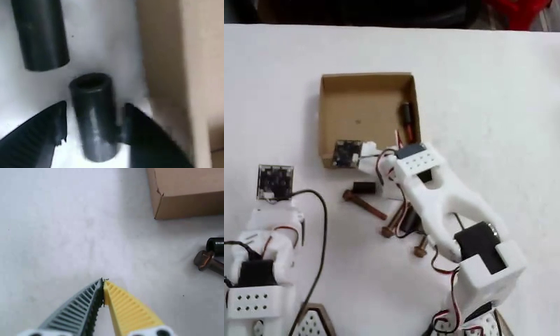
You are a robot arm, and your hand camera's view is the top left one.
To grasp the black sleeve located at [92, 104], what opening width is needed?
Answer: 0.7 in
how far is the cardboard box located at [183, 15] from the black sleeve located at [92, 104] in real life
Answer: 2.0 in
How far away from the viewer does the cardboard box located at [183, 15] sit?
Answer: 3.1 in
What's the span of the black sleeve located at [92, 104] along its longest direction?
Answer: 1.6 in
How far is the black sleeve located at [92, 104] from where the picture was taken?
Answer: 4.4 in
